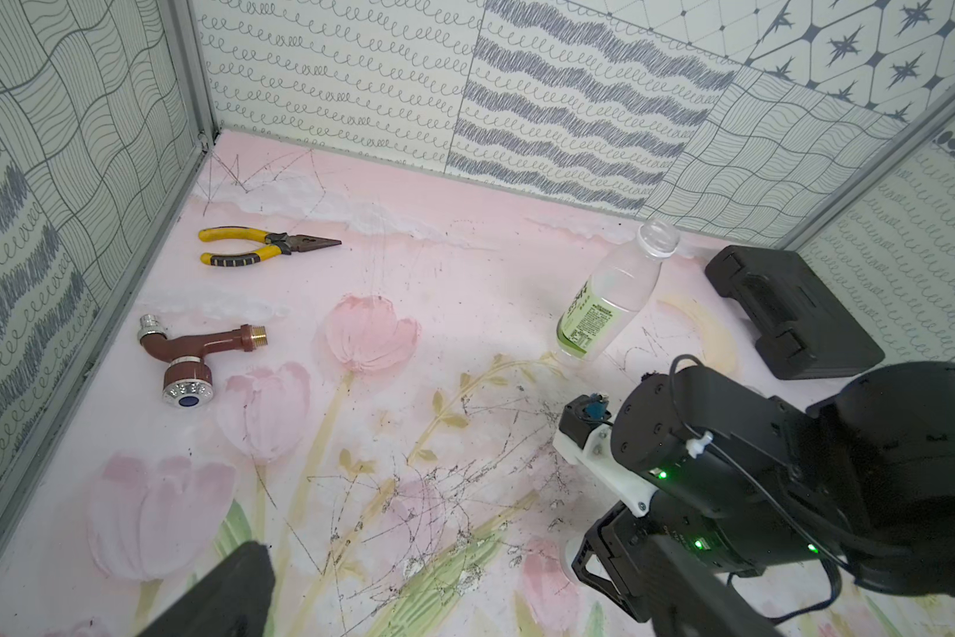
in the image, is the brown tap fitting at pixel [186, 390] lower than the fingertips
No.
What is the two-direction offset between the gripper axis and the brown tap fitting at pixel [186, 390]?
Left by 24.0 cm and down by 10.8 cm.
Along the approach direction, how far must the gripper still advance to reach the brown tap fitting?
Approx. 22.9 cm.
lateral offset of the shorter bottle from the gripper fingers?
Right by 17.0 cm.
